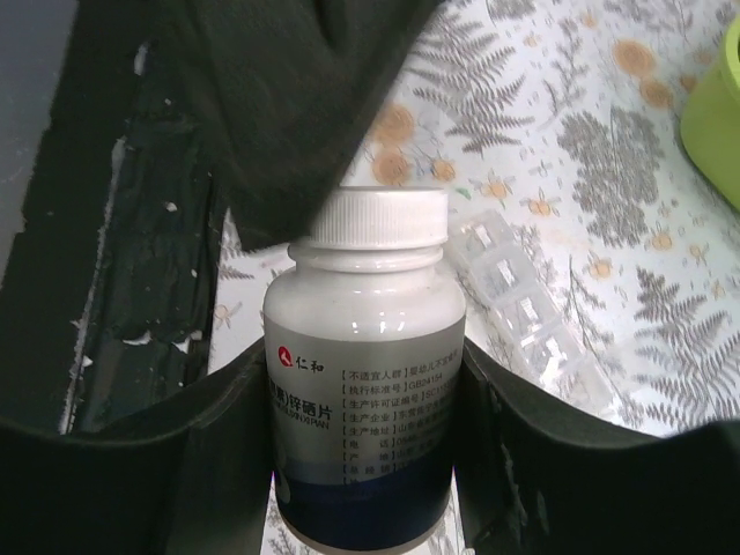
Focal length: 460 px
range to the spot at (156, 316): 286 millimeters
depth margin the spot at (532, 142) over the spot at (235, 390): 261 millimeters
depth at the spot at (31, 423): 256 millimeters
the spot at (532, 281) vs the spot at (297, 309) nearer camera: The spot at (297, 309)
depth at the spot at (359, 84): 72 millimeters
